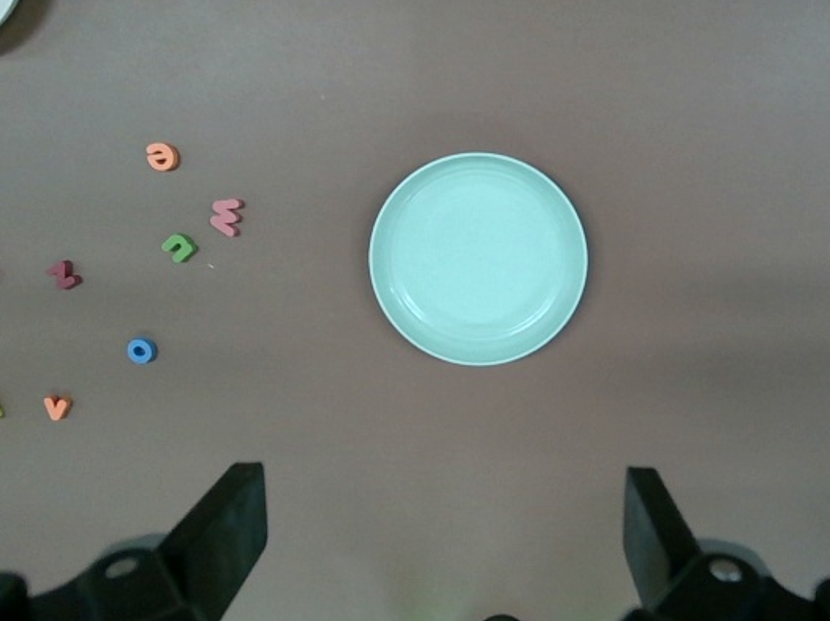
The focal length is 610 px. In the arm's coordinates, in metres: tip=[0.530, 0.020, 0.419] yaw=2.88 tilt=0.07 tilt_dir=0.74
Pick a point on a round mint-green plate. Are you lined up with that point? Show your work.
Round mint-green plate: at (478, 259)
Spot straight below the gripper: (492, 243)
Error right in the picture ≈ -0.014 m
Error up in the picture ≈ -0.016 m
Picture right, in the arm's axes = (cos(yaw), sin(yaw)) = (cos(2.88), sin(2.88)) = (-0.966, 0.259)
Picture up, in the arm's axes = (-sin(yaw), cos(yaw)) = (-0.259, -0.966)
Move = error right × picture right + error up × picture up = -0.014 × (-0.966, 0.259) + (-0.016) × (-0.259, -0.966) = (0.018, 0.012) m
Target = tip + move = (0.530, 0.020) + (0.018, 0.012) = (0.548, 0.032) m
Length of the move = √(0.018² + 0.012²) = 0.022 m
Lined up (within 0.02 m)? 0.022 ≥ 0.02, so no
